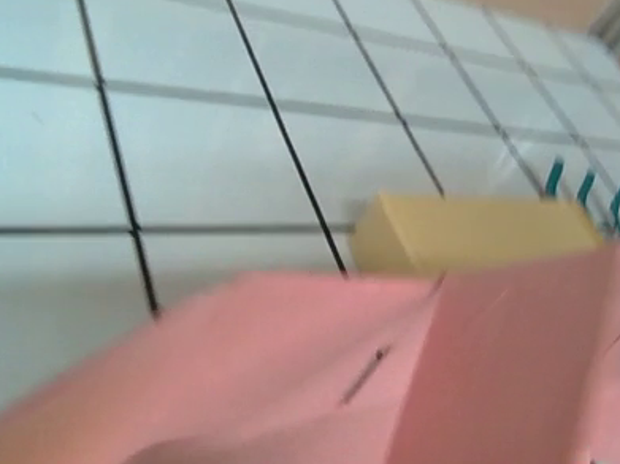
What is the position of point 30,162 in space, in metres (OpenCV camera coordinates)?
(-0.124, -0.031, 0.299)

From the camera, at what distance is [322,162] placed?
379 mm

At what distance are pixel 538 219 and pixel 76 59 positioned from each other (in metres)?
0.268

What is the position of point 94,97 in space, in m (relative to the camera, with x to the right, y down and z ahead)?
(-0.110, -0.069, 0.342)

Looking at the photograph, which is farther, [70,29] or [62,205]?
[70,29]

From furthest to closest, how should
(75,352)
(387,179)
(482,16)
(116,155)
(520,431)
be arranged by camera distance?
(482,16), (387,179), (116,155), (75,352), (520,431)

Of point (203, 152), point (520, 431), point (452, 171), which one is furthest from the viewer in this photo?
point (452, 171)

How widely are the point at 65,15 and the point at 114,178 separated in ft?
0.409

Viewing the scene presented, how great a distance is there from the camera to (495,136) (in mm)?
483

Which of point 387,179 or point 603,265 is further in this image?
point 387,179

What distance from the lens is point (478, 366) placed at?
9.9 cm

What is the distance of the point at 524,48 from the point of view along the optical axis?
0.627 metres

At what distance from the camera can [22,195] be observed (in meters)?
0.286

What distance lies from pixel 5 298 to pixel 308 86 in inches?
9.54

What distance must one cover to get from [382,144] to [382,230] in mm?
121

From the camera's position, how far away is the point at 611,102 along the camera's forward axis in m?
0.635

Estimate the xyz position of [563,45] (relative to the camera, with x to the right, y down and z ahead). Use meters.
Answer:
(0.283, -0.209, 0.683)

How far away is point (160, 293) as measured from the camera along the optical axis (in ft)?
0.911

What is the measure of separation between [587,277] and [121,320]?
21.0cm

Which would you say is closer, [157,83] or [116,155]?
[116,155]

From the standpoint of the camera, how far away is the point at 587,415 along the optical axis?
0.077 meters

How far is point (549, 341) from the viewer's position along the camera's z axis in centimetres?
9.0

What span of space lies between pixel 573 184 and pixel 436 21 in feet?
0.668
